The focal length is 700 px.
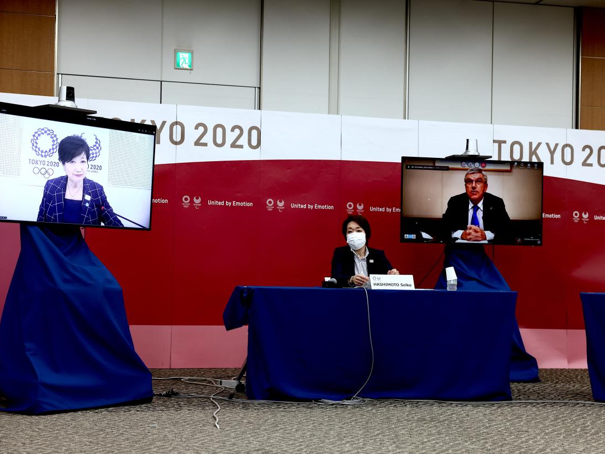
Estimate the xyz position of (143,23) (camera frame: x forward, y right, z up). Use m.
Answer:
(6.67, -1.51, 1.94)

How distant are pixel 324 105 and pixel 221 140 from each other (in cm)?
147

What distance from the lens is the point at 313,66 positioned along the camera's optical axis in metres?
6.86

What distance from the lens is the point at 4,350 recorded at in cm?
374

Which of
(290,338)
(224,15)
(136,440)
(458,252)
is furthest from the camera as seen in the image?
(224,15)

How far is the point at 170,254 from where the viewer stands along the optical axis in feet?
18.6

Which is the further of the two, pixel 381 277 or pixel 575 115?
pixel 575 115

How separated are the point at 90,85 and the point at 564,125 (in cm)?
474

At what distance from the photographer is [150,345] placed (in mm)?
5623

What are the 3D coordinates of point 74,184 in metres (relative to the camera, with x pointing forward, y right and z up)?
(3.94, -1.28, 0.24)

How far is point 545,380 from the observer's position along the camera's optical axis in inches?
211

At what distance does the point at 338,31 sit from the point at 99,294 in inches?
162

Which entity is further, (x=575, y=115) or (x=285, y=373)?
(x=575, y=115)

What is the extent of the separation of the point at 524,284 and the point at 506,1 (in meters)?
3.05

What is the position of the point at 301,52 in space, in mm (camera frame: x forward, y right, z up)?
(6857, -13, 1718)

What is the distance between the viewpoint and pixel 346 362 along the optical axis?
4117mm

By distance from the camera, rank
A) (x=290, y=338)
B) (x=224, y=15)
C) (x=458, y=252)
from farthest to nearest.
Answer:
(x=224, y=15) > (x=458, y=252) > (x=290, y=338)

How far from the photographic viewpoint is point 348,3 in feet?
22.9

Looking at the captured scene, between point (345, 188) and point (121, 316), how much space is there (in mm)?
2547

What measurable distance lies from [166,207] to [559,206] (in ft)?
11.4

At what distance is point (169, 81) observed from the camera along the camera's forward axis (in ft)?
21.8

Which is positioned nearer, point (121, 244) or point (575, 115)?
point (121, 244)

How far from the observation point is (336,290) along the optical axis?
4087 millimetres
